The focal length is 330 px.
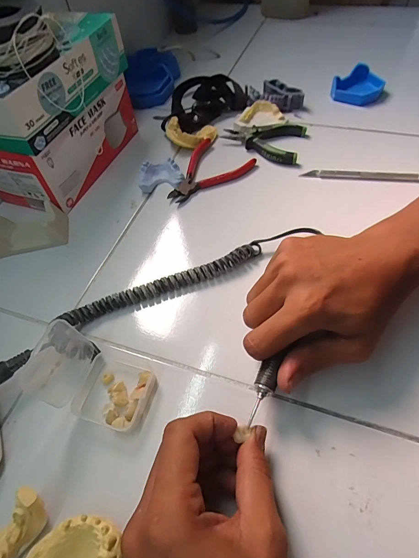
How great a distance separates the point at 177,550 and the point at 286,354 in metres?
0.137

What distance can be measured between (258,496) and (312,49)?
36.73 inches

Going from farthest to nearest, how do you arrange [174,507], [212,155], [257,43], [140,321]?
[257,43], [212,155], [140,321], [174,507]

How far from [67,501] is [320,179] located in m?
0.414

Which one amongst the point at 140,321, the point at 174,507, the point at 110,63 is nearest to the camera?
the point at 174,507

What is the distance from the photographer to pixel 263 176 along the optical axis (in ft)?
1.414

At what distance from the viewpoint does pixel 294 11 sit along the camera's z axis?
69.8cm

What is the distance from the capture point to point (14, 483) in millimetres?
250

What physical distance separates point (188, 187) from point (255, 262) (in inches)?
5.39

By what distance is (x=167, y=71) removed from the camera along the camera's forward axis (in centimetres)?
56.0

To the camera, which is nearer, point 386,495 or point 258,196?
point 386,495

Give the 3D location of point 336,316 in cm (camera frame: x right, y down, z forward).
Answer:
(8.9, 2.7, 23.2)

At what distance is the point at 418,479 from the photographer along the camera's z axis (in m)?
0.232

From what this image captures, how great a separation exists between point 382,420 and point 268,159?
0.330 meters

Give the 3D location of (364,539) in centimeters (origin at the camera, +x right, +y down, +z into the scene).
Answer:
(10.0, 16.8, 21.5)

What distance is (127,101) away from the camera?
1.569 ft

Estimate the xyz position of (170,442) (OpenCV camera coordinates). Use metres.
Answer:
(-0.023, 0.097, 0.198)

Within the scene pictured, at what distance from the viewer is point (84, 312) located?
0.316 metres

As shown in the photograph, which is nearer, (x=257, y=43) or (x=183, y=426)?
(x=183, y=426)

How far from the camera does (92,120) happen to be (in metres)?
0.409

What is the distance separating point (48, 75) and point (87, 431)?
0.338 meters

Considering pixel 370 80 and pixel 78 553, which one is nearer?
pixel 78 553

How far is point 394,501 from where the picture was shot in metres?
0.226
